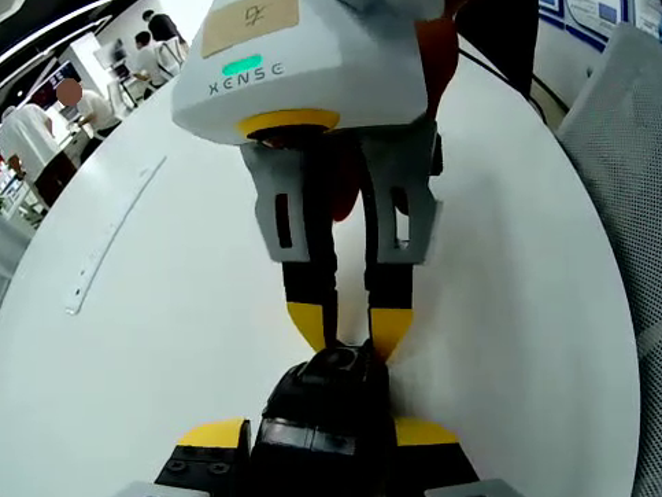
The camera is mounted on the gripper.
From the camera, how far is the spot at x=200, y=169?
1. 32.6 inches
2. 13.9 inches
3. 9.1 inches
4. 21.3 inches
2
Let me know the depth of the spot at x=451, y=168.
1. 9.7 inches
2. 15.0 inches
1
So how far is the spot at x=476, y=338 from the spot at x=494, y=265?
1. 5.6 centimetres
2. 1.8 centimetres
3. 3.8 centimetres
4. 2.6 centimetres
1
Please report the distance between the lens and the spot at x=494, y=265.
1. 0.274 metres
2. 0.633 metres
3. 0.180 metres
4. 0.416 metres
3
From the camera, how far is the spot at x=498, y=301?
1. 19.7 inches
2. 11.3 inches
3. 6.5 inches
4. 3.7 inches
3
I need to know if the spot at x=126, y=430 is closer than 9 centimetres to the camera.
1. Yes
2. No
2
